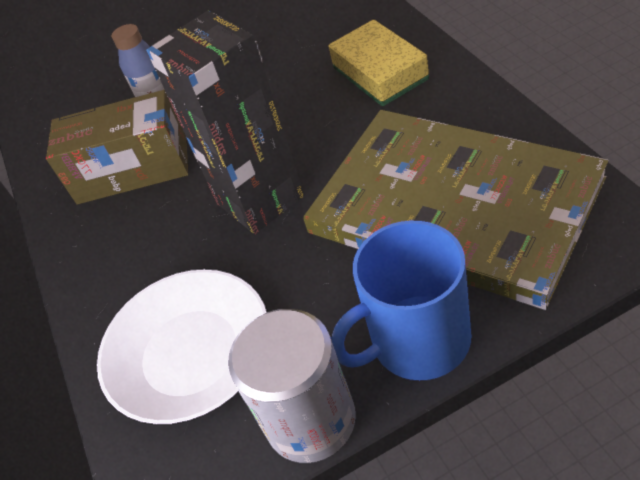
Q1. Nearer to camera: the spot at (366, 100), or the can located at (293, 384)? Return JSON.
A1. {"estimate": "can located at (293, 384)"}

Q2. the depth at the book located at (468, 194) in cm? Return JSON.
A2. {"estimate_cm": 67.3}

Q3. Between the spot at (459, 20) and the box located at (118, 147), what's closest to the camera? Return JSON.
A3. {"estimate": "box located at (118, 147)"}

